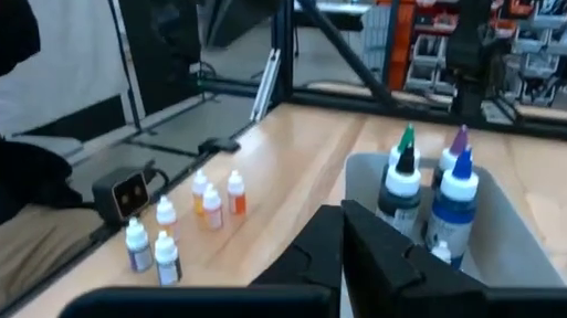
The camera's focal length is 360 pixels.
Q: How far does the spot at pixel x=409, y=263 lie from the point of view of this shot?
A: Around 2.6 in
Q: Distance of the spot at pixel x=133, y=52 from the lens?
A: Around 102.1 in
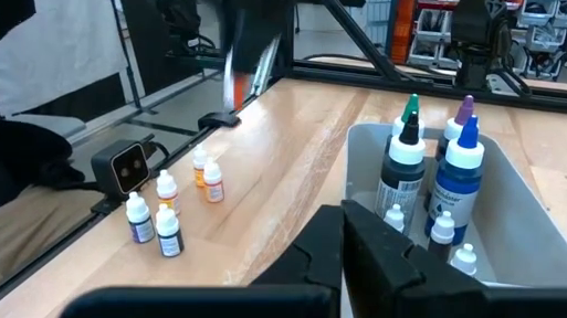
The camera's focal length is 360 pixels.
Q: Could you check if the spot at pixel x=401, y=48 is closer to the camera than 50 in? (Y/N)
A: N
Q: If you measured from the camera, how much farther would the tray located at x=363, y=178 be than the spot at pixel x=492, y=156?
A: Around 2.7 in
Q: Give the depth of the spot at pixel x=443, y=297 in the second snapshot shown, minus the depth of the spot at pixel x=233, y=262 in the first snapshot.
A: -11.6 in
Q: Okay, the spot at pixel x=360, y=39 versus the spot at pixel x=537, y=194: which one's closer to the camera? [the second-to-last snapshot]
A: The spot at pixel x=537, y=194
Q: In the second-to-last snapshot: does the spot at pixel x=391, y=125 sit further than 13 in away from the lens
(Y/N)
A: Y
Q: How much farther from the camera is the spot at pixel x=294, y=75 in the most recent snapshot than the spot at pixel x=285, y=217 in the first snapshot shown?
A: 12.5 in
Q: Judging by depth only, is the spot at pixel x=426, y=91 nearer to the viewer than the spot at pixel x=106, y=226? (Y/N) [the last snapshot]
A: N
